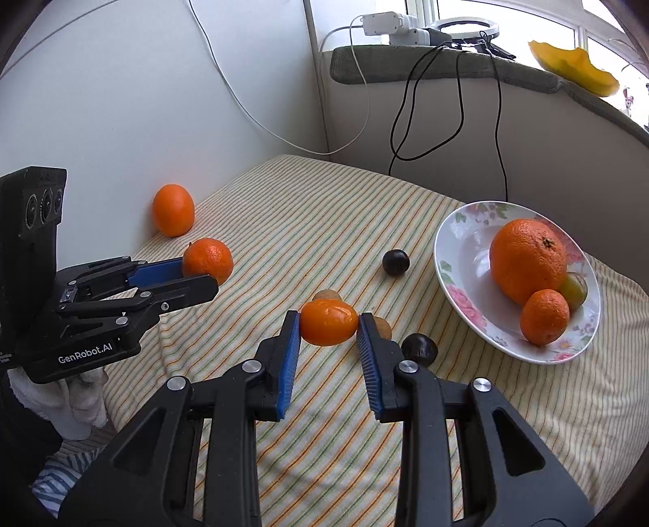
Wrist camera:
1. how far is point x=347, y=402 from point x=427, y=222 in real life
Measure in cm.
20.0
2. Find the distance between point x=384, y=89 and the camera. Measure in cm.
37.0
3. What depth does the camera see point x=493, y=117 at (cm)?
27.8
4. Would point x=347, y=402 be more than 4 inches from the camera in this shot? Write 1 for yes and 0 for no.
1
